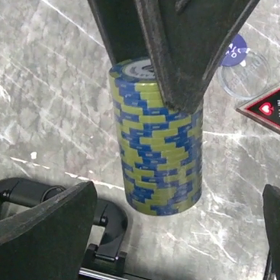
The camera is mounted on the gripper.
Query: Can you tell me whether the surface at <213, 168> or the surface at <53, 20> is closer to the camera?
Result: the surface at <213, 168>
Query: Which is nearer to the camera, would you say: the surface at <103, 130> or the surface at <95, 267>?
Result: the surface at <95, 267>
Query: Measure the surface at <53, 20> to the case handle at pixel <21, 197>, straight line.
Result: 0.204 metres
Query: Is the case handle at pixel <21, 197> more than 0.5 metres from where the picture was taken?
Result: no
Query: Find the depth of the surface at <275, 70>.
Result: 0.360 metres
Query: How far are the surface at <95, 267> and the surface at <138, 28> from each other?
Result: 0.201 metres
